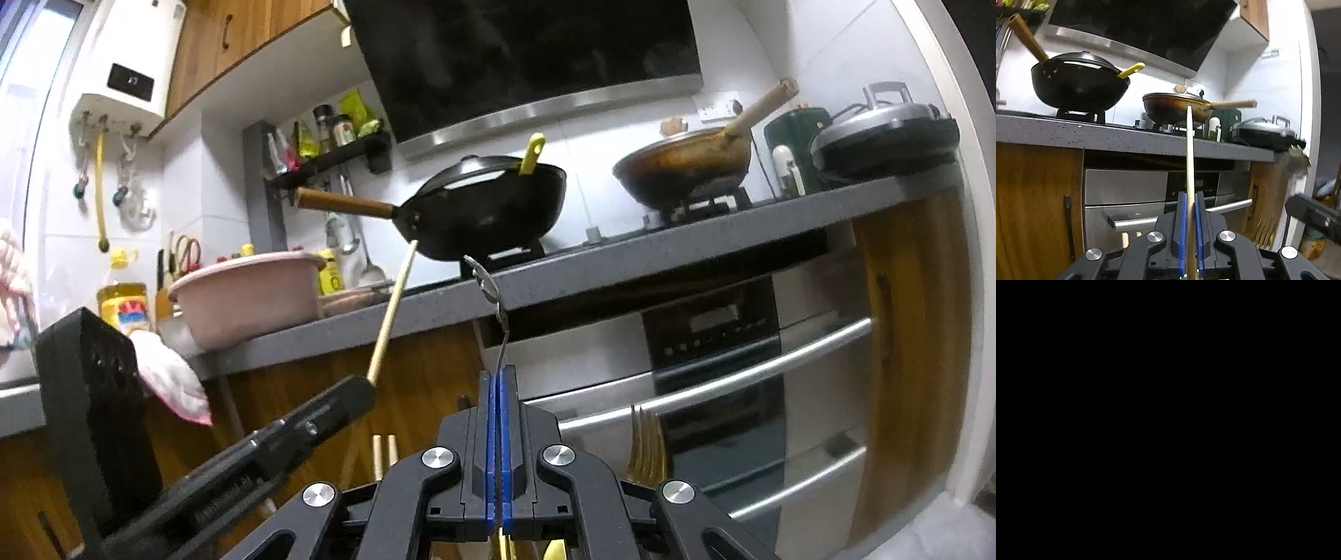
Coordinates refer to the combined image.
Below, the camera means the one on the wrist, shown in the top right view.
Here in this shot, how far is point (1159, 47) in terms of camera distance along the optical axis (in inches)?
38.29

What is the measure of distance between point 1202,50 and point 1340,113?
3.054 m

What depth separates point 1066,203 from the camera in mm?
325

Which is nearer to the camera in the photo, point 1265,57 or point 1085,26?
point 1085,26

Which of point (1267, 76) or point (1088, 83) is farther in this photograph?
point (1267, 76)

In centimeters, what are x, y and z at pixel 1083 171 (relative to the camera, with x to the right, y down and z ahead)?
(-16.9, 5.9, 36.0)

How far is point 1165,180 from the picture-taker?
46.9 cm

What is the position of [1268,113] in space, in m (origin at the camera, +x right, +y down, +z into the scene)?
(0.611, -0.175, 1.101)

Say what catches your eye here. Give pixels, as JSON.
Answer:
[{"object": "pale wooden chopstick", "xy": [1189, 152]}]

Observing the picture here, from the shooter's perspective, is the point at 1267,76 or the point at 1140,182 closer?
the point at 1140,182

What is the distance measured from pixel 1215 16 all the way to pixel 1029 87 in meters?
1.034

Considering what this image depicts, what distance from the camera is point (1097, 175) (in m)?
0.372

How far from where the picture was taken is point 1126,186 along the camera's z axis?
41.0cm

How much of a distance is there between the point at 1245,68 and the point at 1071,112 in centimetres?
117.5

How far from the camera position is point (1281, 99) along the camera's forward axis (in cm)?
102.8

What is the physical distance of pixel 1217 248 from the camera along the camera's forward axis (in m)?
0.070

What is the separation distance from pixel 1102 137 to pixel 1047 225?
0.211 metres

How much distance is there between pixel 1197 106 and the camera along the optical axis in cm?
75.9
